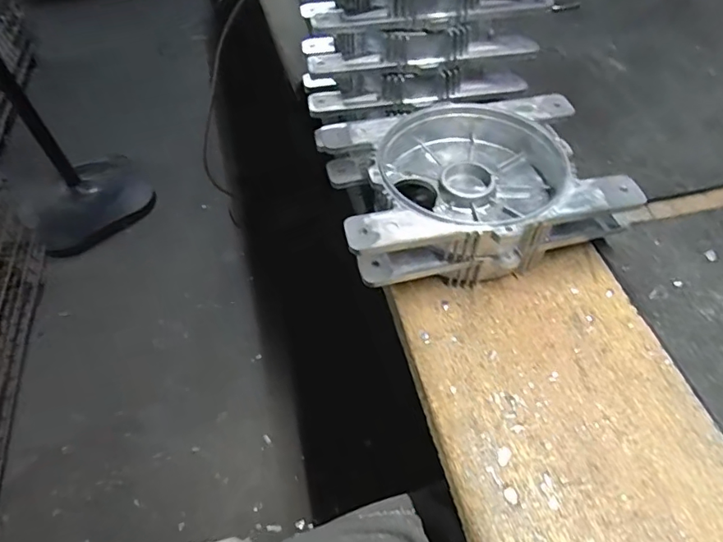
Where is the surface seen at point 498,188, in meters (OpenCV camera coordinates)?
(0.142, -0.086, 0.517)

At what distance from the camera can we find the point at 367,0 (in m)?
0.545

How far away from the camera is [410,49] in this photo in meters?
0.566

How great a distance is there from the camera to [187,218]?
5.579ft

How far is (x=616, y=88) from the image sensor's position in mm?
730

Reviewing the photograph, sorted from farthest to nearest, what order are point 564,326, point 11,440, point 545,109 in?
point 11,440
point 545,109
point 564,326

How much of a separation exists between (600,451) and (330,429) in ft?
2.714

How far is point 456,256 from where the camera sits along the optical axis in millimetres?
466

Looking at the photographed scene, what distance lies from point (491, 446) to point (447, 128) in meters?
0.345

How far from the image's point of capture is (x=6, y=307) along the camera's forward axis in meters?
1.318

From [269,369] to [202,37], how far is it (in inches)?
73.91

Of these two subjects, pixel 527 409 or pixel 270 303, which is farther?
pixel 270 303

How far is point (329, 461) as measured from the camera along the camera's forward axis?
43.65 inches

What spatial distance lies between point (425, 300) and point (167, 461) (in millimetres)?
925

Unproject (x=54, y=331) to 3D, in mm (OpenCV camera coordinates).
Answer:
(-882, 173, 1432)

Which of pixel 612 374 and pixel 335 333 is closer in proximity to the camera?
pixel 612 374

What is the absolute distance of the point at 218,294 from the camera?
4.871 ft

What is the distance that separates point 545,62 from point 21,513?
135.2 centimetres

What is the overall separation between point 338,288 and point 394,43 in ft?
2.901

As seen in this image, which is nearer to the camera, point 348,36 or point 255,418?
point 348,36

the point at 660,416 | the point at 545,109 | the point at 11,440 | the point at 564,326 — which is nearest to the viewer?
the point at 660,416

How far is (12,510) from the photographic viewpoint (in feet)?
3.532

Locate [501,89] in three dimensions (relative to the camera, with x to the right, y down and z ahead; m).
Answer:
(0.175, -0.226, 0.622)
